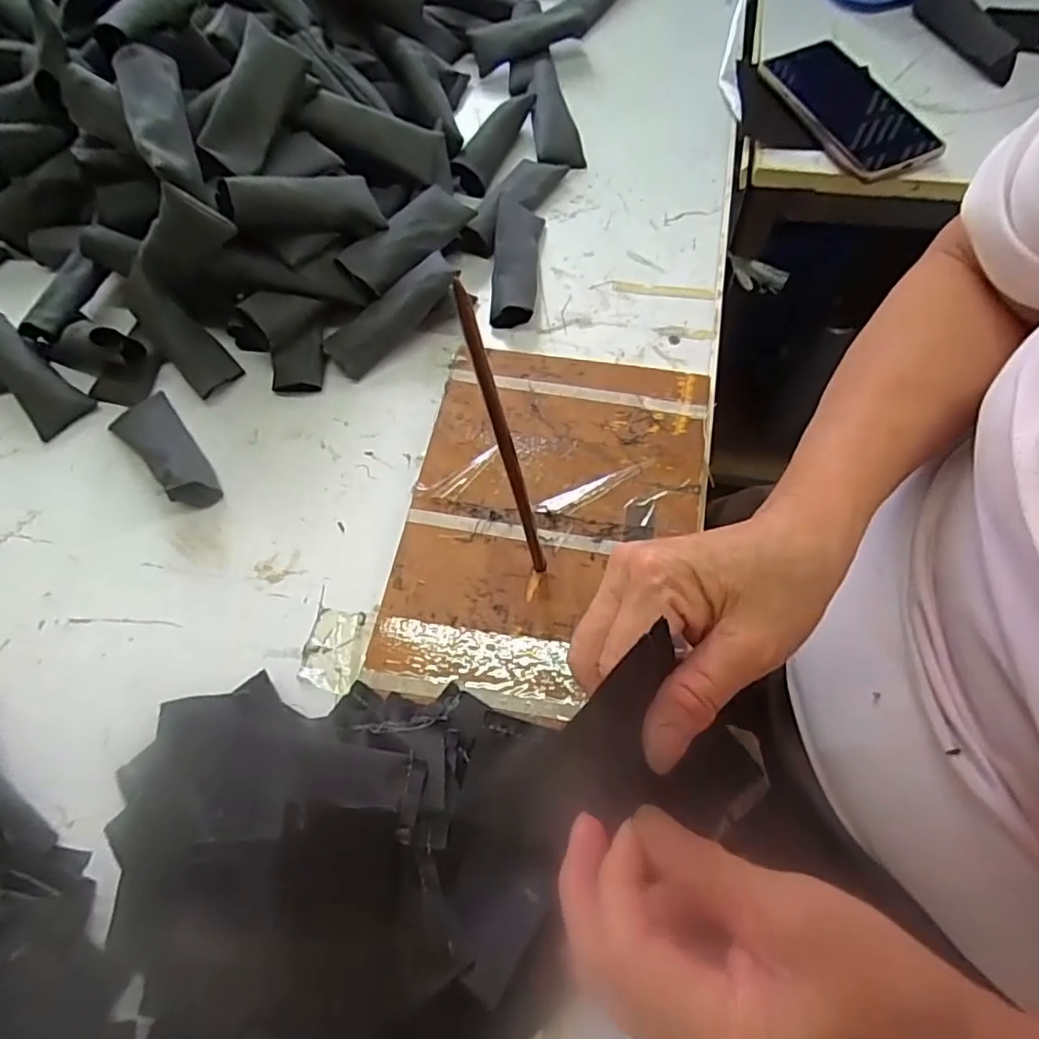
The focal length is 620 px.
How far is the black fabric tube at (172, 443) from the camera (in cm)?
41.8
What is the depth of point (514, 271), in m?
0.452
